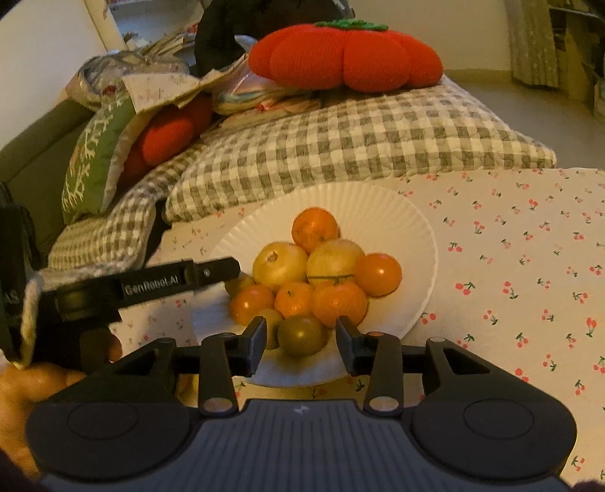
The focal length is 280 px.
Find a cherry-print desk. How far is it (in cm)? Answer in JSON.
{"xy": [529, 265], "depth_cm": 19.1}
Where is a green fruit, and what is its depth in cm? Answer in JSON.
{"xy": [301, 335], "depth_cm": 17.3}
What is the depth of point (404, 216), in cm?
22.5
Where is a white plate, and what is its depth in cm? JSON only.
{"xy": [412, 227], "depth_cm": 21.4}
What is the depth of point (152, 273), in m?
0.133
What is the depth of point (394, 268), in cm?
18.1
